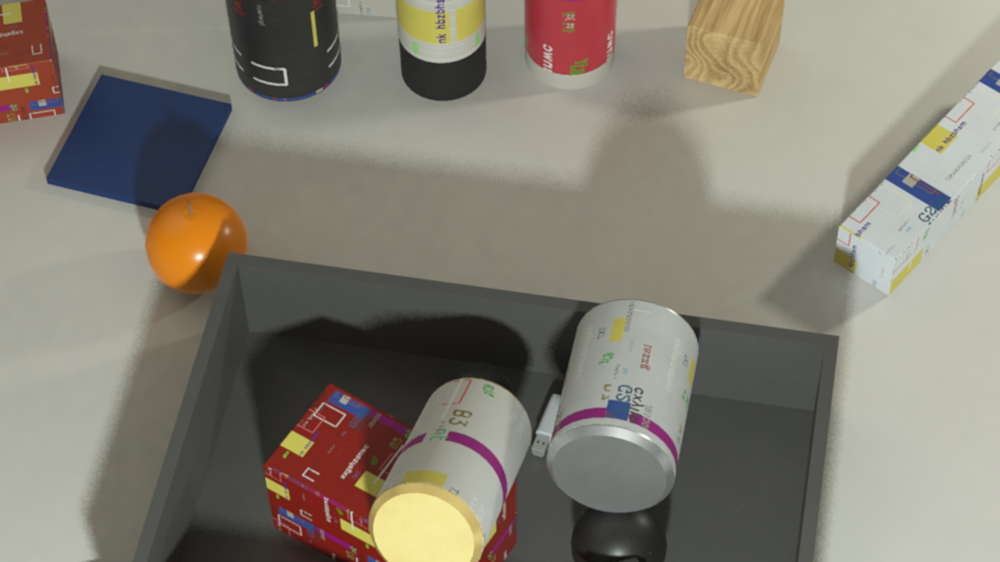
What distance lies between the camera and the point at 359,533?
1393 mm

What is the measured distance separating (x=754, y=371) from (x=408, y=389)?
8.58 inches

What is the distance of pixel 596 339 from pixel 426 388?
15.8 centimetres

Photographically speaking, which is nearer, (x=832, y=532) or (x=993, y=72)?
(x=832, y=532)

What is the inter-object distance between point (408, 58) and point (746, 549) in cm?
42.7

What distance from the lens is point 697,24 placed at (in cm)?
162.9

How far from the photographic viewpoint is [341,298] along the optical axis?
149.7cm

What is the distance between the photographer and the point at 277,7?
5.190 feet

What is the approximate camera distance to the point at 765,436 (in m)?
1.492

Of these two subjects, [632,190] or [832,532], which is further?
[632,190]

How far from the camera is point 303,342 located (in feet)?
5.049

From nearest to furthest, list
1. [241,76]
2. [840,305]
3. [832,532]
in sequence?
[832,532] → [840,305] → [241,76]

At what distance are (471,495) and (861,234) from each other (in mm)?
360

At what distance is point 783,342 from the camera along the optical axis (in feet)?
4.757

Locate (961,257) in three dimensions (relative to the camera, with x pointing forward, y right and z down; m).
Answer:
(1.576, 0.303, -0.015)

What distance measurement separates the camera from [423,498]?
131.5 cm

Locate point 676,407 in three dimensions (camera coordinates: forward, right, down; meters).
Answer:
(1.380, 0.102, 0.073)
